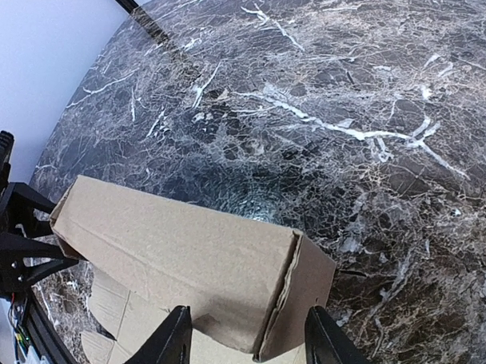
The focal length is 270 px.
sideways + vertical offset from gripper axis to the cardboard seen at column 249, row 276
Measure in mm.
-> Right 0 mm, up 13 mm
What's the along-axis gap between the gripper tips and the cardboard seen at column 249, row 276 (mm)?
-> 11 mm
